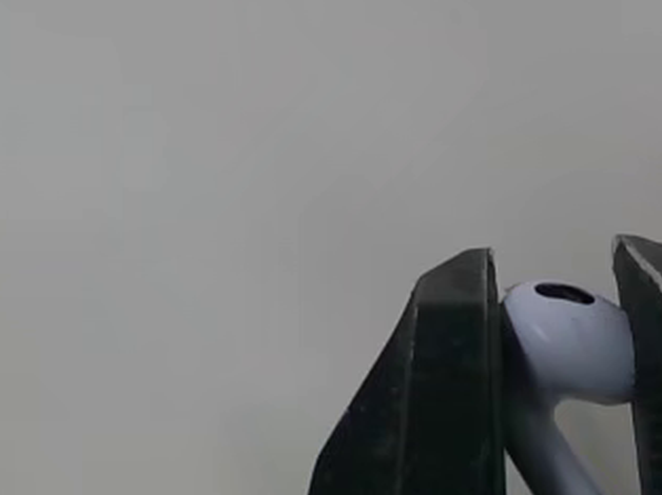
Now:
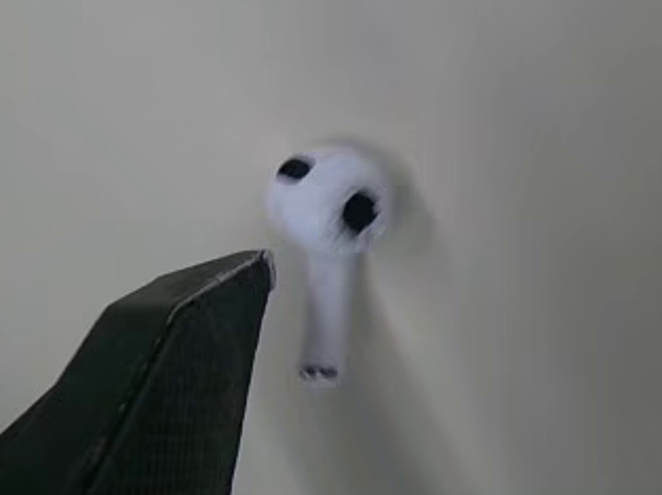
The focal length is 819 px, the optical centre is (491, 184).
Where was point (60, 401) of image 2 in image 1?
on the gripper
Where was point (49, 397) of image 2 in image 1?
on the gripper
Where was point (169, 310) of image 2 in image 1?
on the gripper
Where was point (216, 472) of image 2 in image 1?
on the gripper
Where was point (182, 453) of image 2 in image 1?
on the gripper
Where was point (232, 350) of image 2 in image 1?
on the gripper
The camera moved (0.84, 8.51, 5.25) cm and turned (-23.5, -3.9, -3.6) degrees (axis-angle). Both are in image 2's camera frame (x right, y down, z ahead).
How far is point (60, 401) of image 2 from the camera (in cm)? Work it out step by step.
Match in image 1: it moves with the camera, so can't triangulate
Depth ≈ 6.4 cm
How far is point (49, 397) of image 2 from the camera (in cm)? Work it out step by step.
Match in image 1: it moves with the camera, so can't triangulate
Depth ≈ 6.5 cm
